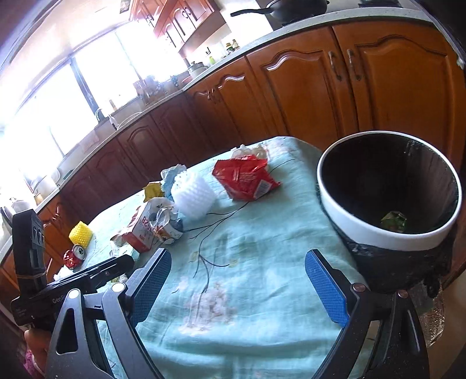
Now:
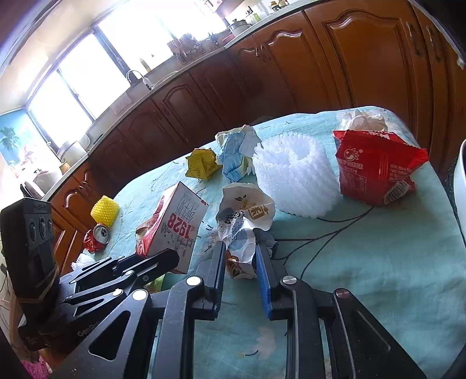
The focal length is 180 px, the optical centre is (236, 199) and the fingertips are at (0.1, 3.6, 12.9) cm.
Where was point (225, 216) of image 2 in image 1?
[152, 217]
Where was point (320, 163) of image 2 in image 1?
[197, 182]
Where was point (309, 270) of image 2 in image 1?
[205, 240]
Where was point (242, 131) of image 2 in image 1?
[175, 168]
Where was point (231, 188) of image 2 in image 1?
[153, 200]
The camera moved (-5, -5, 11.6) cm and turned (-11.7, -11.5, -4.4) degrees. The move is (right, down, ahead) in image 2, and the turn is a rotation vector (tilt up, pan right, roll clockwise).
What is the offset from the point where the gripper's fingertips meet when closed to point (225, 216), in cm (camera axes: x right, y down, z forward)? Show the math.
Same point in image 1: (152, 217)
Lens distortion: small
With the camera's turn undone = (152, 217) rotated by (11.7, 11.5, 4.4) degrees = (193, 175)
Parallax in y = 175 - 216 = -41 px
Pixels from centre = 175 - 199 = -24 px
Depth = (focal length × move down - pixels from centre × move ahead) / parallax = (180 × (-5) - (-24) × 11.6) / (-41) = (-900 - (-278.4)) / (-41) = -621.6 / (-41) = 15.2 cm
Right of the camera = (x - centre x) × depth / focal length = (225 - 236) × 15.2 / 180 = -0.9 cm
Down from the camera = (y - centre y) × depth / focal length = (216 - 199) × 15.2 / 180 = 1.4 cm
Offset = (right, down, depth) - fingertips = (-0.9, 1.4, 15.2) - (0.1, 3.6, 12.9) = (-1.0, -2.2, 2.3) cm
Between the fingers? no
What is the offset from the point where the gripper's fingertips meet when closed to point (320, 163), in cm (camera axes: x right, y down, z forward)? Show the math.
Same point in image 1: (197, 182)
Lens distortion: too large to triangulate
Depth by eye ≈ 12.2 cm
Right of the camera ≈ 6.2 cm
Down from the camera ≈ -2.7 cm
Offset = (right, down, depth) - fingertips = (6.2, -2.7, 12.2) - (0.1, 3.6, 12.9) = (6.1, -6.3, -0.7) cm
Between the fingers? no
